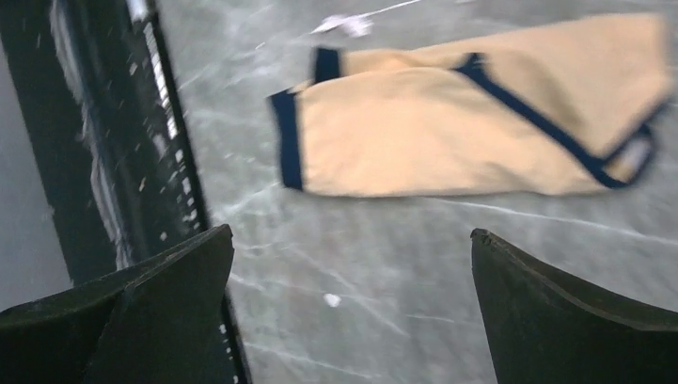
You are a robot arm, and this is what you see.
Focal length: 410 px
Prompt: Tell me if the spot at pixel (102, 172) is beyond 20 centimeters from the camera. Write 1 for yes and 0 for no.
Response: 1

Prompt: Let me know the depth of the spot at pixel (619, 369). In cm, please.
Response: 5.9 centimeters

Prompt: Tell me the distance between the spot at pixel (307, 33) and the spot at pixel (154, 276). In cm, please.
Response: 19.9 centimeters

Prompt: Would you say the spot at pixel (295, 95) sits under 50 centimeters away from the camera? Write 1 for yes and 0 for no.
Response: 1

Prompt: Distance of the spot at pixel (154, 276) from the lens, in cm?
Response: 10.0 centimeters

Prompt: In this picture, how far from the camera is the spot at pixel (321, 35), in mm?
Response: 255 millimeters

